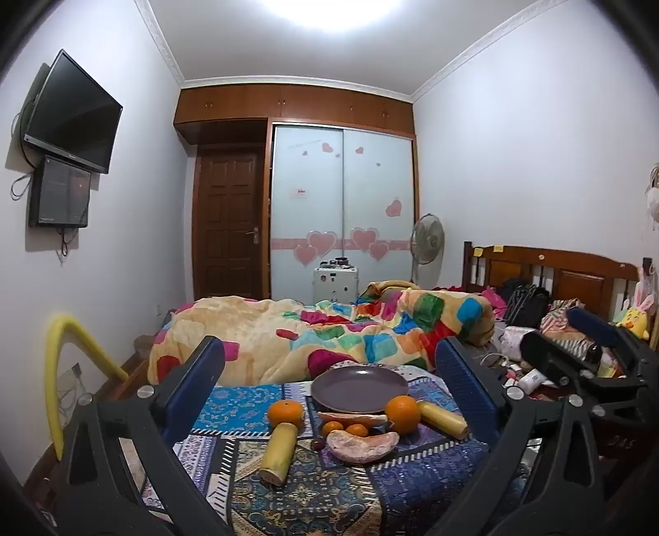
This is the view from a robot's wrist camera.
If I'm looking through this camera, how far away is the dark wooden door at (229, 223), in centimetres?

274.3 centimetres

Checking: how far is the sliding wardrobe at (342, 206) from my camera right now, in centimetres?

238.6 centimetres

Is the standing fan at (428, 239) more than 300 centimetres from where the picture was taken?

nope

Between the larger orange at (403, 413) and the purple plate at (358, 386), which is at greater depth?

the purple plate

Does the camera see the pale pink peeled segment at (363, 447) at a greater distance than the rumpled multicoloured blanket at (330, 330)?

nope

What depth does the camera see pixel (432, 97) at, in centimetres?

201.7 centimetres

